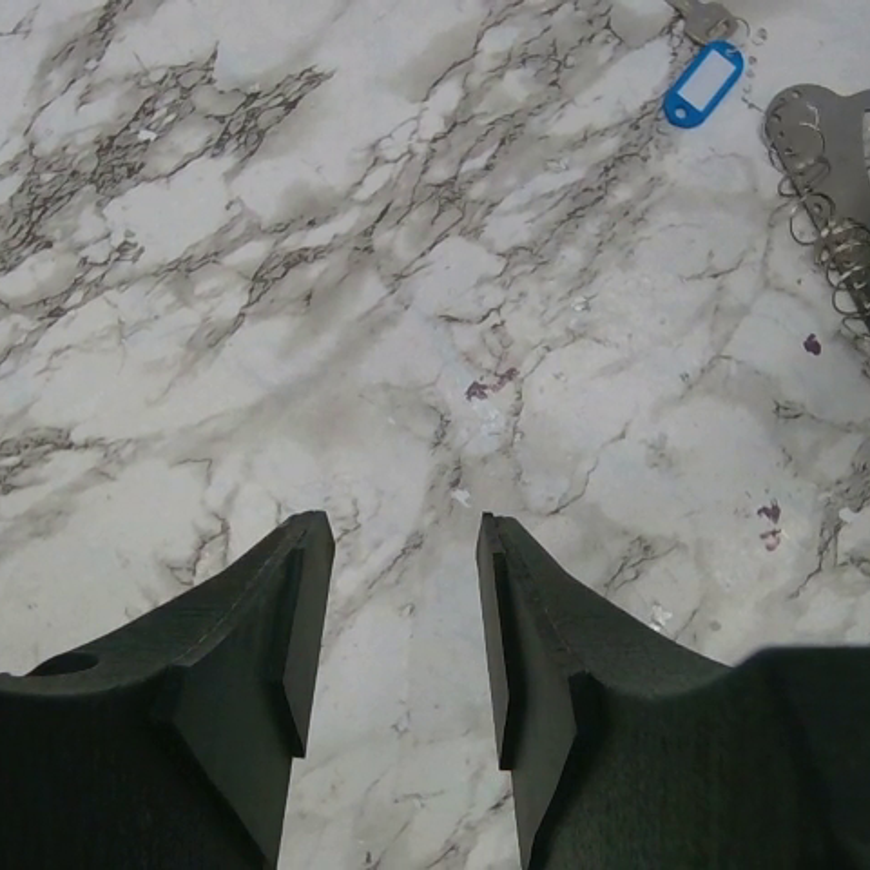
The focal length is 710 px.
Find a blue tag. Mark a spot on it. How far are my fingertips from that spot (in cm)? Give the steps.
Where the fingertips would meet: pixel (403, 534), depth ≈ 14.9 cm
Blue tag: pixel (693, 98), depth ≈ 33.4 cm
Forward = object depth − fingertip depth = 33.4 − 14.9 = 18.5 cm
Right of the fingertips ≈ 12.9 cm
Down from the fingertips ≈ -18.2 cm
Distance = √(forward² + right² + down²) = √(18.5² + 12.9² + (-18.2)²) = 29.0 cm
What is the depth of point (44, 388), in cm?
30.8
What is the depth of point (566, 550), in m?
0.299
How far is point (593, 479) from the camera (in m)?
0.304
